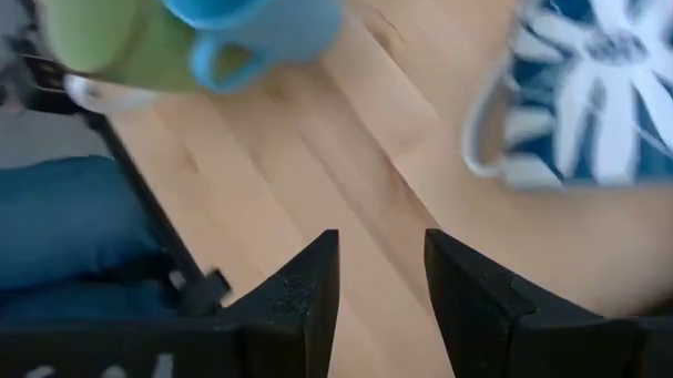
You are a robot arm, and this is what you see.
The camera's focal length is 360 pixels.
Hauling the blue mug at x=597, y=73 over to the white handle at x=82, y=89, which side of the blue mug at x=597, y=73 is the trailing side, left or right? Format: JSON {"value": "right"}
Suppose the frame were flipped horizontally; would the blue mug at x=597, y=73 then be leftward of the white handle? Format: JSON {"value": "yes"}
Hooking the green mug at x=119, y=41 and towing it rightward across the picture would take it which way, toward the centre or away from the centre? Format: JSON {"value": "toward the centre"}
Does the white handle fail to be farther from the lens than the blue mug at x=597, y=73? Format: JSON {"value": "no"}
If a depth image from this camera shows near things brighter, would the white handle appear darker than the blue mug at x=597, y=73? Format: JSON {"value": "yes"}
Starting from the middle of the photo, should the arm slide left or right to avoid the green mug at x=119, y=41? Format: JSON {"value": "right"}
